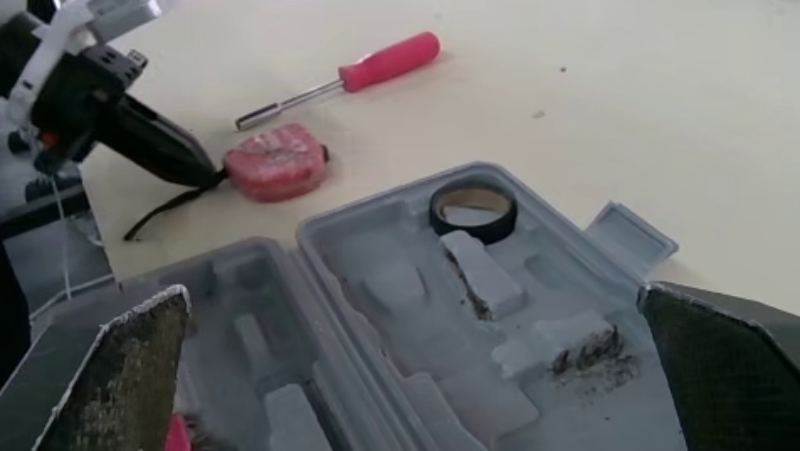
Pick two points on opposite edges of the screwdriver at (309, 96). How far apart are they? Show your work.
Real size ≈ 16.3 cm
Endpoints: (237, 128), (439, 41)
Size in pixels = √((439 − 237)² + (128 − 41)²) = 220 px
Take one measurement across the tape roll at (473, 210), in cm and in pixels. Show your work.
Real size ≈ 4.3 cm
Endpoints: (431, 202), (514, 218)
Size in pixels = √((514 − 431)² + (218 − 202)²) = 85 px
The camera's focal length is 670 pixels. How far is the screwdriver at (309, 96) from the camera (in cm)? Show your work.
Depth = focal length × real size ÷ size in pixels = 670 × 16.3 ÷ 220 = 49.6 cm
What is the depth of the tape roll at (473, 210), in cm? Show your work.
Depth = focal length × real size ÷ size in pixels = 670 × 4.3 ÷ 85 = 33.9 cm
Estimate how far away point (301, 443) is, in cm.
24.1
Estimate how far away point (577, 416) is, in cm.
24.5
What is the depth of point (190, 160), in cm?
38.9
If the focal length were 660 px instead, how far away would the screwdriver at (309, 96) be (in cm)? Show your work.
Depth = focal length × real size ÷ size in pixels = 660 × 16.3 ÷ 220 = 48.9 cm
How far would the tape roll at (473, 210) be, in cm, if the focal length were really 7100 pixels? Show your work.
Depth = focal length × real size ÷ size in pixels = 7100 × 4.3 ÷ 85 = 359.2 cm
